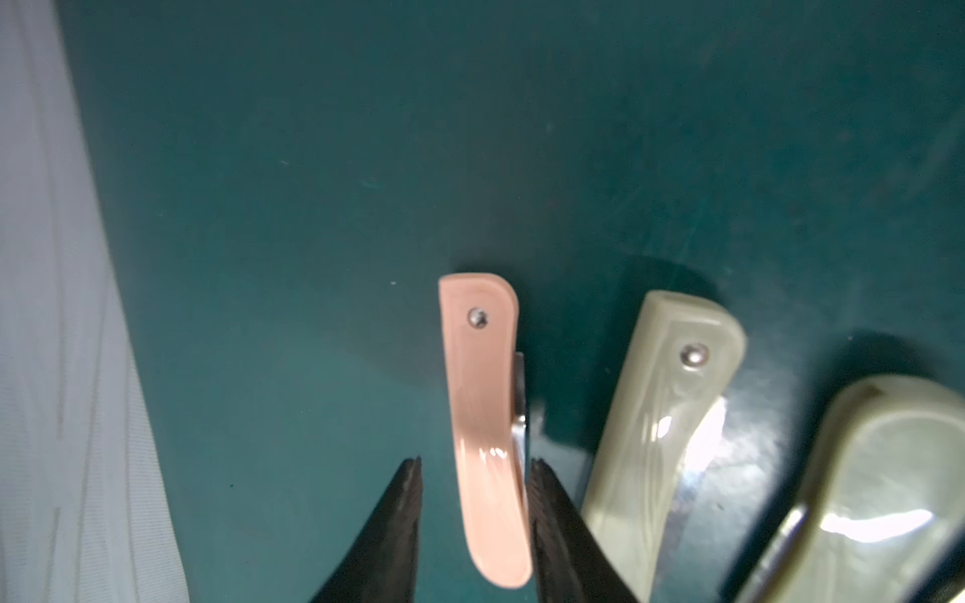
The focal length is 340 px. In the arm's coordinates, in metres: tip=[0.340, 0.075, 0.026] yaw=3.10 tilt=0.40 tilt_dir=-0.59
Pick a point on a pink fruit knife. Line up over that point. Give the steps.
Pink fruit knife: at (486, 444)
Going straight down, the gripper lands at: (484, 470)
Offset right in the picture ≈ 0.001 m
Offset up in the picture ≈ 0.008 m
Picture right, in the arm's axes = (cos(yaw), sin(yaw)) = (cos(3.10), sin(3.10)) = (-0.999, 0.042)
Picture up, in the arm's axes = (-sin(yaw), cos(yaw)) = (-0.042, -0.999)
Move = offset right · picture right + offset up · picture up = 0.001 · (-0.999, 0.042) + 0.008 · (-0.042, -0.999) = (-0.001, -0.008) m
New position = tip + move = (0.340, 0.075) + (-0.001, -0.008) = (0.339, 0.067) m
Distance to move = √((-0.001)² + (-0.008)²) = 0.008 m
Lined up before moving (within 0.02 m)? 0.008 < 0.02, so yes
